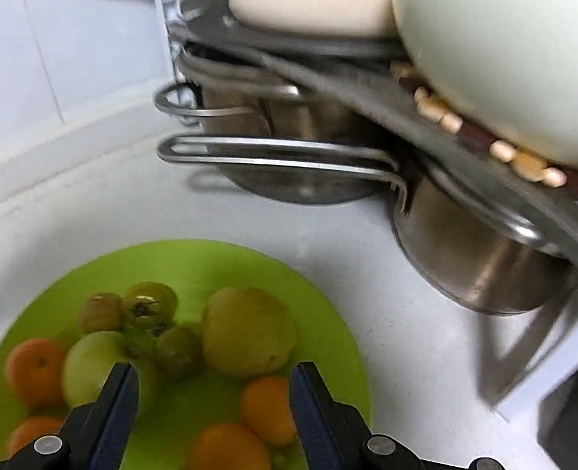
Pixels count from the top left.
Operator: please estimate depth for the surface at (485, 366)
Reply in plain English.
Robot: The estimated depth of the surface at (485, 366) from the camera is 213 mm.
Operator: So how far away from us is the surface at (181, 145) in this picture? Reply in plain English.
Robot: In this image, the depth of the surface at (181, 145) is roughly 251 mm.
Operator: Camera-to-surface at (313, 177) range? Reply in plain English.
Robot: In camera coordinates, the surface at (313, 177) has a depth of 285 mm.
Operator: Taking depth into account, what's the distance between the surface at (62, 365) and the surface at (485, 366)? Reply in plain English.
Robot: The surface at (62, 365) and the surface at (485, 366) sit about 248 mm from each other.
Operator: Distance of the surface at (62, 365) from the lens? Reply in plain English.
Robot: The distance between the camera and the surface at (62, 365) comes out to 163 mm.
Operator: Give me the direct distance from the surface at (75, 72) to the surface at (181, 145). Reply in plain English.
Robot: The straight-line distance between the surface at (75, 72) and the surface at (181, 145) is 178 mm.
